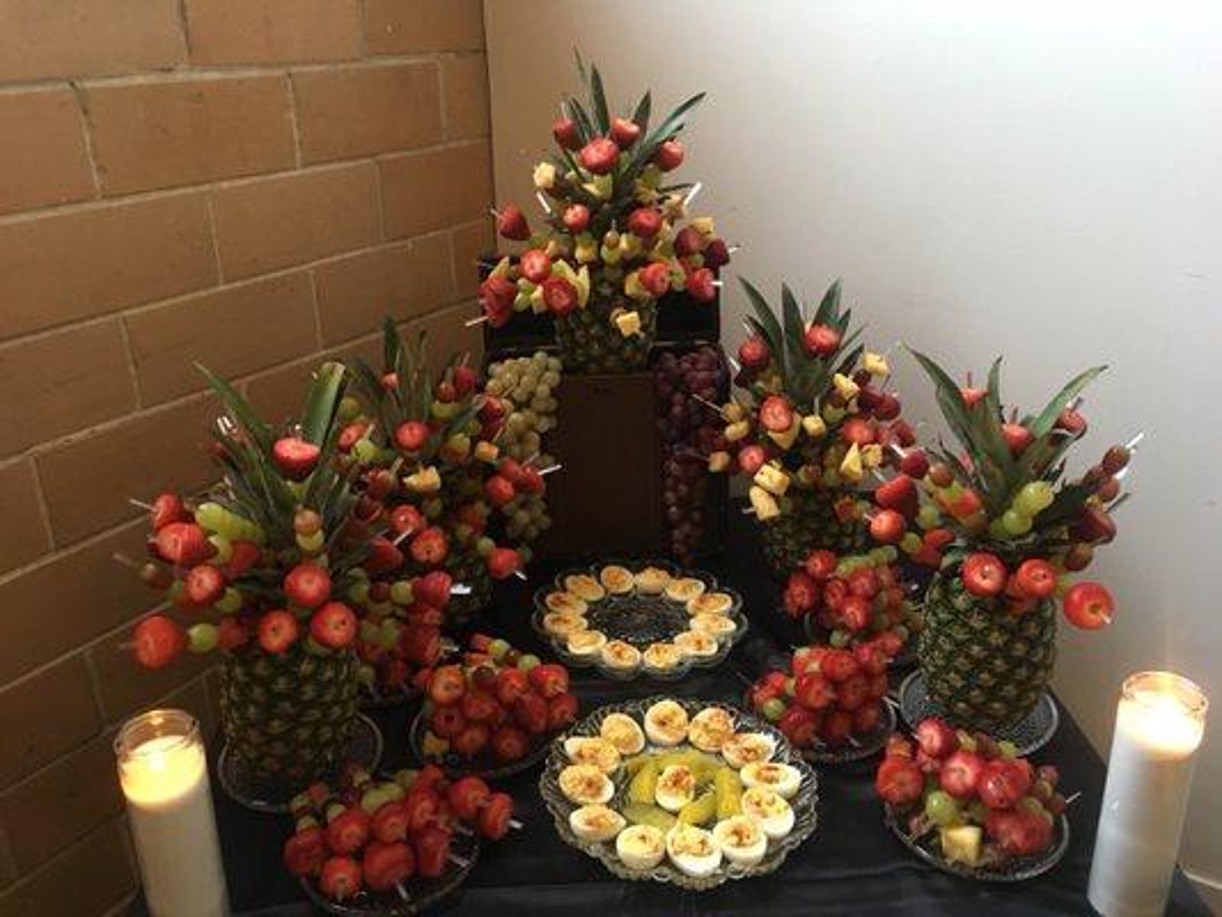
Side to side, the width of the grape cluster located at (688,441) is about 0.2 feet.
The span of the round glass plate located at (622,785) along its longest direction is 0.8 feet.
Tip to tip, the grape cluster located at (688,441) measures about 0.8 feet.
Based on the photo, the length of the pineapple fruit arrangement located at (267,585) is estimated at 1.1 feet.
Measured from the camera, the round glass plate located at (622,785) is 5.2 feet away.
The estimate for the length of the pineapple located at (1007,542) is 1.1 feet.
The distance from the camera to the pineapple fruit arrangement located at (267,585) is 5.0 feet.
